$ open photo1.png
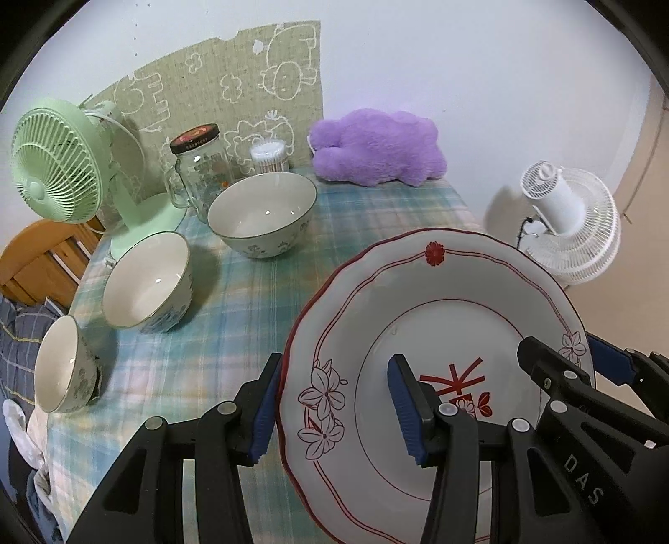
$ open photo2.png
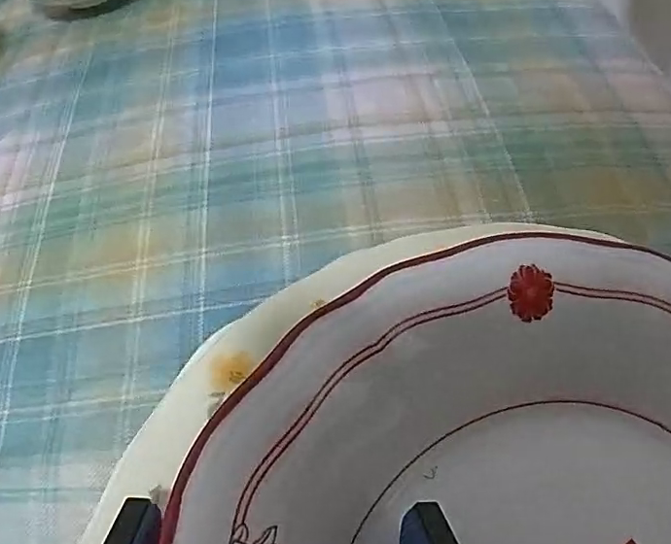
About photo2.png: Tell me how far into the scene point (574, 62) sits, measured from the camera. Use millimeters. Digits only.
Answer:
269
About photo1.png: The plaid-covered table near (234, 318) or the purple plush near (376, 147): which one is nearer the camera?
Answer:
plaid-covered table
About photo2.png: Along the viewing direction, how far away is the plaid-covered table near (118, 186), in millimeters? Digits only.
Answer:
241
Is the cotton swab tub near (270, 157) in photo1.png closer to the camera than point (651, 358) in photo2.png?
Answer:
No.
